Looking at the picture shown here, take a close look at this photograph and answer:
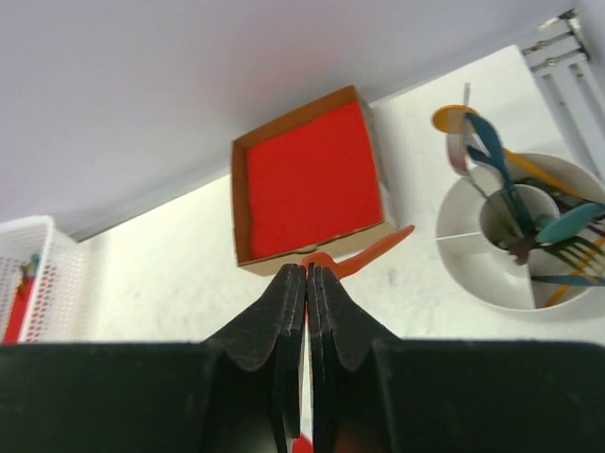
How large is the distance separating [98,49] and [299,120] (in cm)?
27.2

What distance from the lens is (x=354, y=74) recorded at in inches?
22.14

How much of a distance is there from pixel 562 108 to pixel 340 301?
1.682 ft

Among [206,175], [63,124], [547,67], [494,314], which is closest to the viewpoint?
[494,314]

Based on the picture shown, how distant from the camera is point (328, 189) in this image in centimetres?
56.3

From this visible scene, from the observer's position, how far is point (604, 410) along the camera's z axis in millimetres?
30

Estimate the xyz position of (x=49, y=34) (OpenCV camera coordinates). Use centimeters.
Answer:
(-27.1, -20.6, 43.9)

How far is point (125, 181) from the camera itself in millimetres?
731

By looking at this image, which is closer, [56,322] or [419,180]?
[419,180]

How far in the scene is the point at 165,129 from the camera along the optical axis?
61.3cm

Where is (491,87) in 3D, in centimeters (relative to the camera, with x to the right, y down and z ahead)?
(24.0, -17.7, 52.0)

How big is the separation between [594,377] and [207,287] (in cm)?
64.9

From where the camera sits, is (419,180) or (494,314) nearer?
(494,314)

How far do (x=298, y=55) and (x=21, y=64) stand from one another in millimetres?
320

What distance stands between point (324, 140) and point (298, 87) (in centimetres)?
8.1

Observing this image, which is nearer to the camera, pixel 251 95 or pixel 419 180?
pixel 419 180

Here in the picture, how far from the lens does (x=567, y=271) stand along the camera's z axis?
35.1 centimetres

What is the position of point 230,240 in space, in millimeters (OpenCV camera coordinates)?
(-113, 22, 658)

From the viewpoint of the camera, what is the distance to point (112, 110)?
0.560m

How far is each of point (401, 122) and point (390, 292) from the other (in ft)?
0.771

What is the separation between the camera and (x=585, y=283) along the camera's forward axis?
1.096 feet

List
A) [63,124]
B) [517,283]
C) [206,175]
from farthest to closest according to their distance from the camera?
[206,175] > [63,124] > [517,283]

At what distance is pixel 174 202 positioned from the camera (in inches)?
29.62
